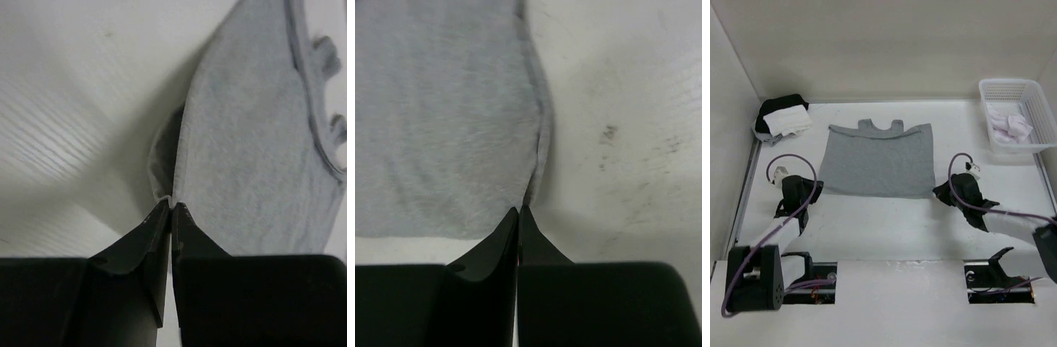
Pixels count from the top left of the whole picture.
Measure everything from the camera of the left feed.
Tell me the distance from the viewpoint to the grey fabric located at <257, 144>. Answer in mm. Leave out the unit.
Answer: 276
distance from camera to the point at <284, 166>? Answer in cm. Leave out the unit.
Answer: 32.6
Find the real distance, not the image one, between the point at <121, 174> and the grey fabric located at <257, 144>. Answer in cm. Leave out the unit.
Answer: 15.5
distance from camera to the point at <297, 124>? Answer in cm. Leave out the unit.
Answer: 33.8
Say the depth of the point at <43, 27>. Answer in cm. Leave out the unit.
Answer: 13.5
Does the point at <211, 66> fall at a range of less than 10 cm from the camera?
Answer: no
